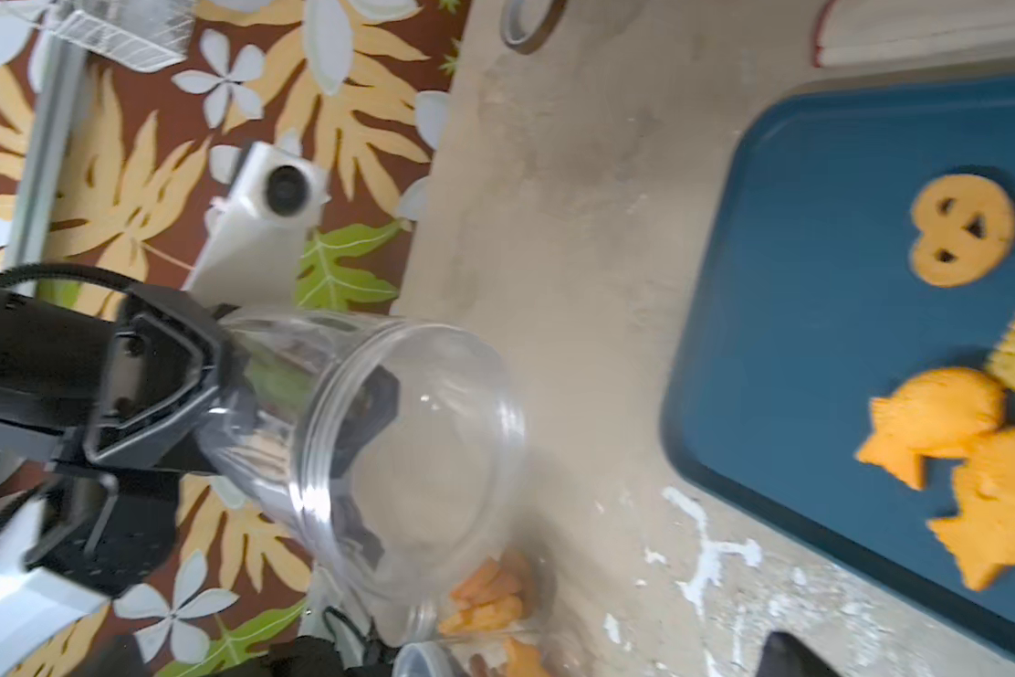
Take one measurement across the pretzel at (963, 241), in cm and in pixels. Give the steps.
Physical size ≈ 4.8 cm
Edges: (963, 285), (965, 174)
Size in the image = √((965 - 963)² + (285 - 174)²) = 111 px
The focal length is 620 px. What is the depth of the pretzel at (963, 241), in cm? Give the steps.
Distance from the camera = focal length × physical size / size in the image = 620 × 4.8 / 111 = 26.8 cm
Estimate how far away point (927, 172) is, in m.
0.300
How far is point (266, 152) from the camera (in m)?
0.274
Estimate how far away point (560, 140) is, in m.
0.561
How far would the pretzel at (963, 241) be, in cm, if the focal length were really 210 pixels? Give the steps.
Distance from the camera = focal length × physical size / size in the image = 210 × 4.8 / 111 = 9.1 cm
